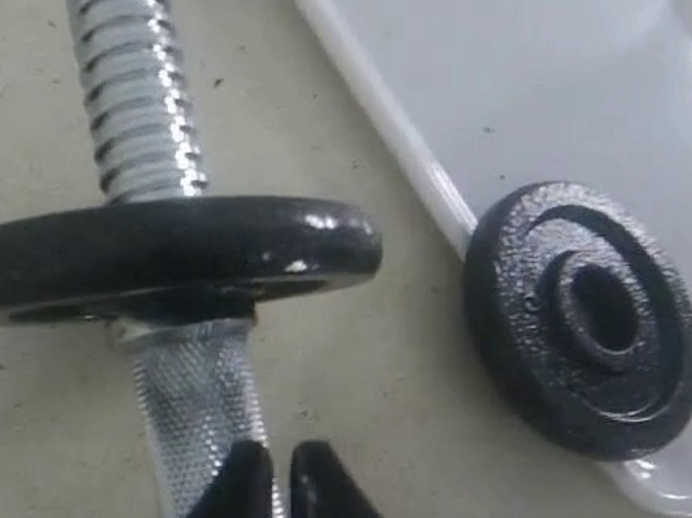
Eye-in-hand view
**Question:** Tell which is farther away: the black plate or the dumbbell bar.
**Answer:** The black plate.

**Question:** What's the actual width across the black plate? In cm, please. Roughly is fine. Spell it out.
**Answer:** Nine centimetres.

